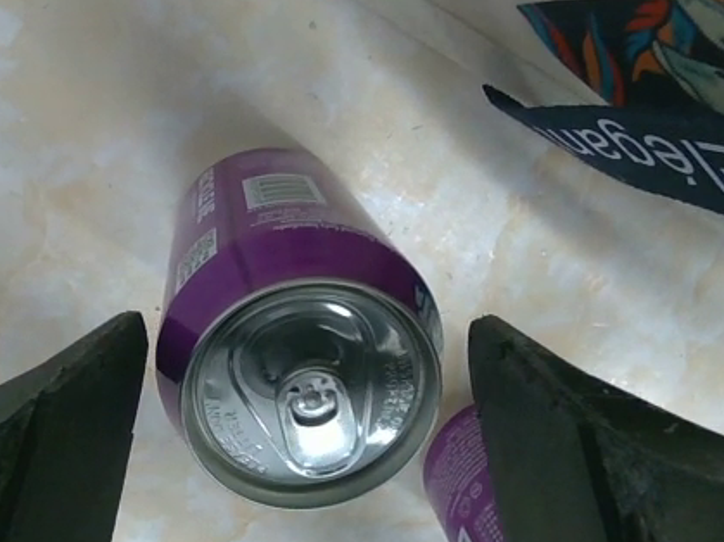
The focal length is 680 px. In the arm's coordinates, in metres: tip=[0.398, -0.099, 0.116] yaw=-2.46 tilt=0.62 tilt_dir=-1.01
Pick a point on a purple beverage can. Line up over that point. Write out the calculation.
Purple beverage can: at (301, 334)
Spot straight below the gripper: (308, 334)
Gap right in the image ≈ -0.002 m
Gap up in the image ≈ 0.007 m
Image right, in the arm's axes = (cos(yaw), sin(yaw)) = (cos(-2.46), sin(-2.46)) = (-0.777, -0.630)
Image up, in the arm's axes = (-sin(yaw), cos(yaw)) = (0.630, -0.777)
Move = gap right × image right + gap up × image up = -0.002 × (-0.777, -0.630) + 0.007 × (0.630, -0.777) = (0.006, -0.004) m
Goal = tip + move = (0.398, -0.099) + (0.006, -0.004) = (0.404, -0.103) m
Length of the move = √(0.006² + (-0.004)²) = 0.007 m
Lined up before the move (within 0.02 m)? 0.007 < 0.02, so yes
